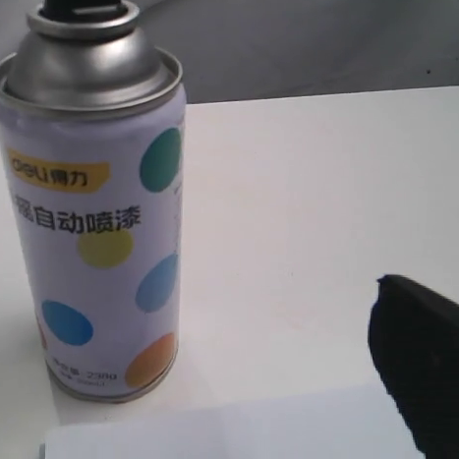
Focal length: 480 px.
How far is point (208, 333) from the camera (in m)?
0.230
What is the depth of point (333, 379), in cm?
21.1
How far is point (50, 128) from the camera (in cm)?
12.8
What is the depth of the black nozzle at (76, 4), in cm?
12.6
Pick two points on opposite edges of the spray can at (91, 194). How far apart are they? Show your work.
Physical size: about 5.4 cm
Edge pixels: (10, 194), (181, 194)
Size in the image = 181 - 10 = 171 px
